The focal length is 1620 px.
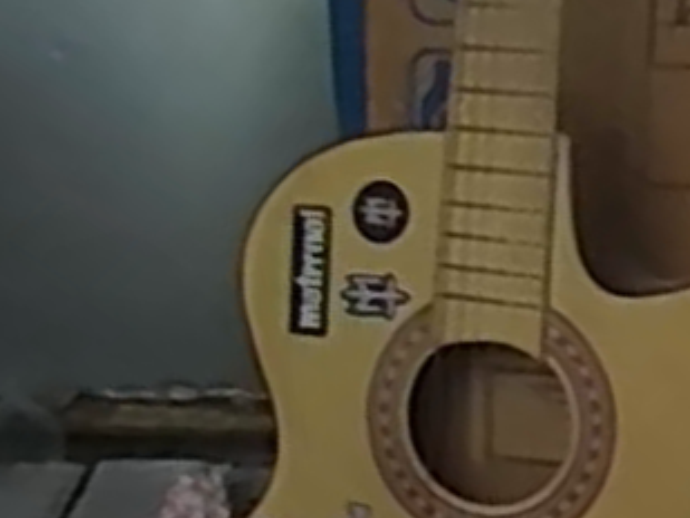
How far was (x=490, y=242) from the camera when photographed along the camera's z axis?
79.3 cm

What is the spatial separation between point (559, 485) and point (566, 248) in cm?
11.6

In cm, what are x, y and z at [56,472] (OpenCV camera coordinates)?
(-26.4, 19.7, 150.5)

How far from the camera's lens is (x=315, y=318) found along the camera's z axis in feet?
2.75

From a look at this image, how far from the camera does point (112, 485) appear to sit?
1473 millimetres

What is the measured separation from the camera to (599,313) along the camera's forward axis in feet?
2.53

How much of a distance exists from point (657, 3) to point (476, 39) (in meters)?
0.20

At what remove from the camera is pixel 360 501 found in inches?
32.47

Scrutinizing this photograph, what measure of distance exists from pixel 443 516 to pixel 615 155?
0.901 feet

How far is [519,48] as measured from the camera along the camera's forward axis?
2.574ft

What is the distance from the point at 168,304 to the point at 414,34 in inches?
28.87

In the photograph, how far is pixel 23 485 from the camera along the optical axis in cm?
149.6

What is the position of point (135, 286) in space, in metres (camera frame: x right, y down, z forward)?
(-0.211, 0.029, 1.657)

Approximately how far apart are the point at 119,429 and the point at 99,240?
19.6 centimetres

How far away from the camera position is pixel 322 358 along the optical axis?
2.756 ft

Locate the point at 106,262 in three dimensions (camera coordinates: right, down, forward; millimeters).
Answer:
(-237, 4, 1637)

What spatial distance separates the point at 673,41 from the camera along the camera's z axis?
0.96 metres

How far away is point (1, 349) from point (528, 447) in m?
0.85
